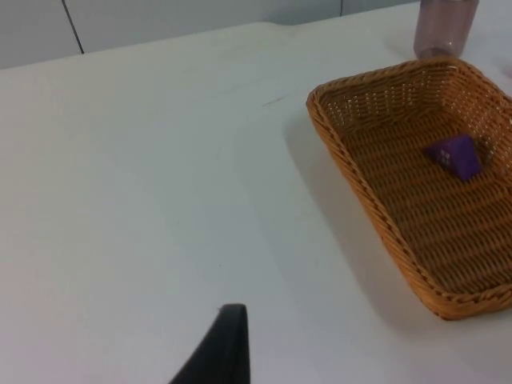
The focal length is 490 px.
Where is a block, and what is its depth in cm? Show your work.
Pixel: (454, 154)
Edge pixels: (446, 139), (461, 180)
Apparent size = √((461 − 446)² + (180 − 139)²) = 44 px
Physical size ≈ 4.6 cm
Distance from the camera = focal length × physical size ÷ apparent size = 490 × 4.6 ÷ 44 = 51.2 cm
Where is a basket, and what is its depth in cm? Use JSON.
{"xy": [353, 180], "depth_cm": 46.4}
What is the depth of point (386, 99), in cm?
57.3
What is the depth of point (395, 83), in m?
0.565
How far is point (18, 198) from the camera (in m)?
0.547
